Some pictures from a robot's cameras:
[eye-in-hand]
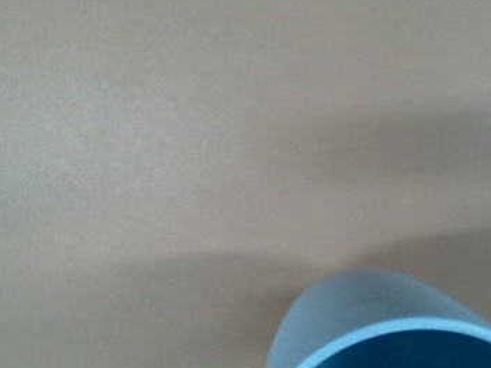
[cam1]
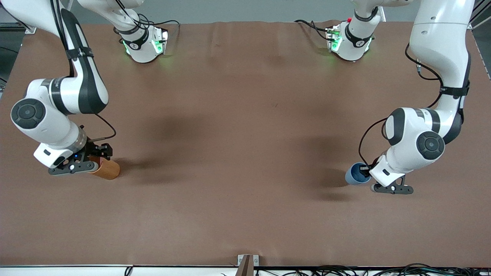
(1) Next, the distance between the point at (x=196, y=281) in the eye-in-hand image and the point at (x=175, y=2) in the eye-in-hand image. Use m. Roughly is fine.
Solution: The estimated distance from the point at (x=175, y=2) in the eye-in-hand image to the point at (x=196, y=281) in the eye-in-hand image is 0.12 m.
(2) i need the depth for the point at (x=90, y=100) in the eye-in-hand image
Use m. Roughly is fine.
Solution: The estimated depth of the point at (x=90, y=100) in the eye-in-hand image from the camera is 0.25 m.
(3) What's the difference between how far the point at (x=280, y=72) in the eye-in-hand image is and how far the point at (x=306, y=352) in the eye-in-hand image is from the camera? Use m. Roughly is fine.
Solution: From the viewpoint, the point at (x=280, y=72) in the eye-in-hand image is farther than the point at (x=306, y=352) in the eye-in-hand image by approximately 0.12 m.
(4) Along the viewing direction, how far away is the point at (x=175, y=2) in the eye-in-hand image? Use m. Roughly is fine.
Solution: The point at (x=175, y=2) in the eye-in-hand image has a depth from the camera of 0.24 m.
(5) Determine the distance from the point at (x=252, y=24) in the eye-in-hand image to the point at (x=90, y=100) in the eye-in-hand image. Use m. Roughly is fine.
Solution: The point at (x=252, y=24) in the eye-in-hand image and the point at (x=90, y=100) in the eye-in-hand image sit about 0.08 m from each other.
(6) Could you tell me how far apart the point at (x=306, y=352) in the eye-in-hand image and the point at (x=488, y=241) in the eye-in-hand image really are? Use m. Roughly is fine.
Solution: The distance of the point at (x=306, y=352) in the eye-in-hand image from the point at (x=488, y=241) in the eye-in-hand image is about 0.15 m.
